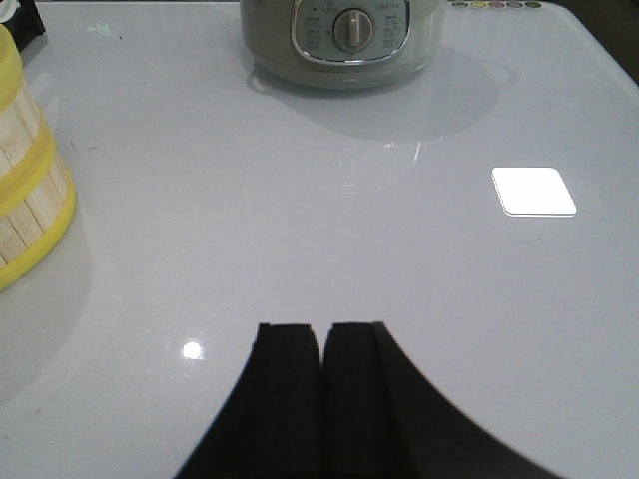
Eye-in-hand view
Is the point at x=435, y=384 or the point at x=232, y=190 the nearer one? Answer in a sentence. The closer one is the point at x=435, y=384.
I need to know which is nearer the camera, the point at x=554, y=51 or the point at x=549, y=244. Answer in a sentence. The point at x=549, y=244 is the nearer one.
How far away does the point at x=281, y=239 sit from the point where this was shot, in cm? Tell me briefly. About 39.4 centimeters from the camera.
Judging from the image, how far is the point at x=281, y=239 from the point at x=418, y=204, in cm? Tell me briefly. Looks like 12.4 centimeters.
Hey, which is nearer the camera, the point at x=418, y=204 or the point at x=415, y=386? Answer in a sentence. The point at x=415, y=386 is nearer.
what is distance between the point at x=549, y=244 and the point at x=435, y=384
Report lengths in cm. Tell me briefly. 16.3 centimeters or so.
